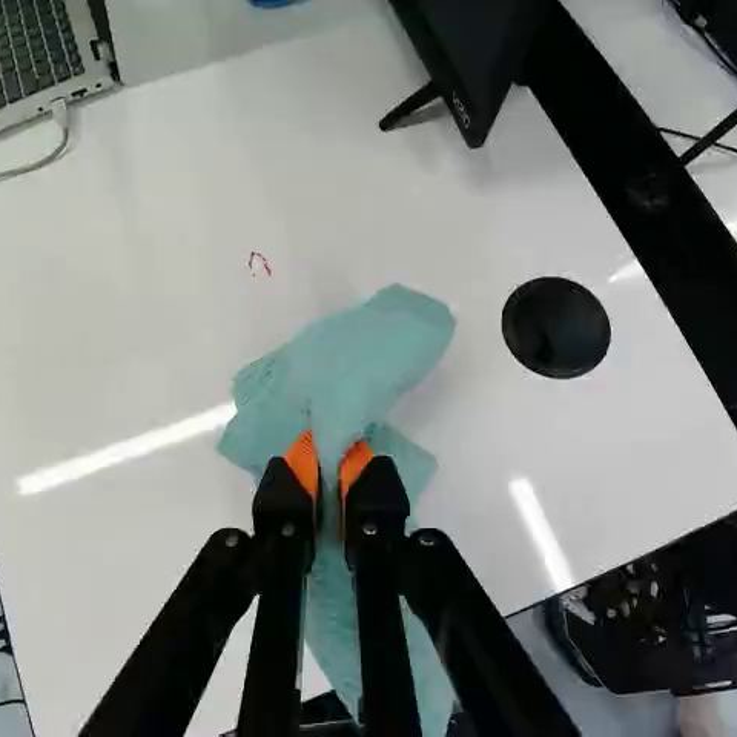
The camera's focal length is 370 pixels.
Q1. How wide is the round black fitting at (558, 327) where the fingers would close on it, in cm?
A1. 9.1 centimetres

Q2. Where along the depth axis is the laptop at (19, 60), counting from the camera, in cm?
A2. 36.7 centimetres

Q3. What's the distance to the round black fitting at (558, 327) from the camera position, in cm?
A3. 30.8 centimetres

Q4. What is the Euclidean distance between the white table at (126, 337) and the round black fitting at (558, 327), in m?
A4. 0.368 metres

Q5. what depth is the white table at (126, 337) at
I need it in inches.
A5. 12.5 inches

